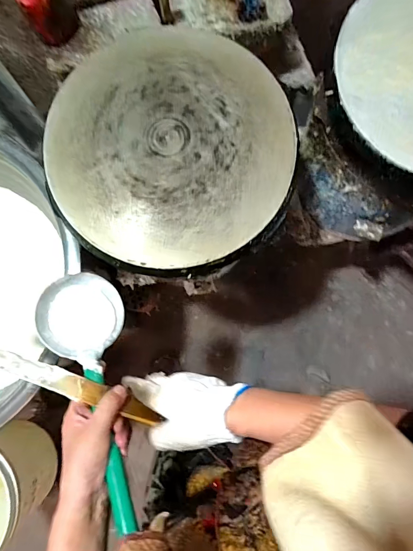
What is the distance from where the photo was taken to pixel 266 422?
33.6 cm

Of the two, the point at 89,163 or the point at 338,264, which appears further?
the point at 338,264

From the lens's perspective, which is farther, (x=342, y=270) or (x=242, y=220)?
(x=342, y=270)

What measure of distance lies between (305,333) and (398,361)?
1.297 feet

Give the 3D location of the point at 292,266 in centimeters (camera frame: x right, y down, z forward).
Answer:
(32.9, -3.3, 132.2)

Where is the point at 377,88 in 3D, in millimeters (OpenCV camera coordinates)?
(261, -285, 527)

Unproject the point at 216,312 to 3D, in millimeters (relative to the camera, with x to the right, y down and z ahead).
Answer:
(37, 141, 1313)

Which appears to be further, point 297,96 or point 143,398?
point 297,96

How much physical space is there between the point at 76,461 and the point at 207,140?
1.469 feet

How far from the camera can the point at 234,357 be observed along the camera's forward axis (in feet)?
4.302

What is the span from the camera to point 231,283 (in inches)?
50.79

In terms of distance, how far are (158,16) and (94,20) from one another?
120 mm

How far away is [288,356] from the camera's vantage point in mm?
1317

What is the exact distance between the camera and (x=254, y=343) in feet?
4.297

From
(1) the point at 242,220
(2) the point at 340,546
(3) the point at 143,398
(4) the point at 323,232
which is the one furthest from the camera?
(4) the point at 323,232

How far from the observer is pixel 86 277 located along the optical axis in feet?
1.569

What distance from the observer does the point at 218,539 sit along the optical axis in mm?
254

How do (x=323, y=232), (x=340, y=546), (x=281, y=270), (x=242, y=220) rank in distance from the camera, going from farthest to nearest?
1. (x=281, y=270)
2. (x=323, y=232)
3. (x=242, y=220)
4. (x=340, y=546)

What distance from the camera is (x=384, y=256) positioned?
1.340 metres

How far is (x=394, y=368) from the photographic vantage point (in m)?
1.370

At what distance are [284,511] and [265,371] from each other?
44.22 inches

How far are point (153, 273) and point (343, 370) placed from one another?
1051 mm

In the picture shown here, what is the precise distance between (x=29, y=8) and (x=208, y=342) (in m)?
1.076
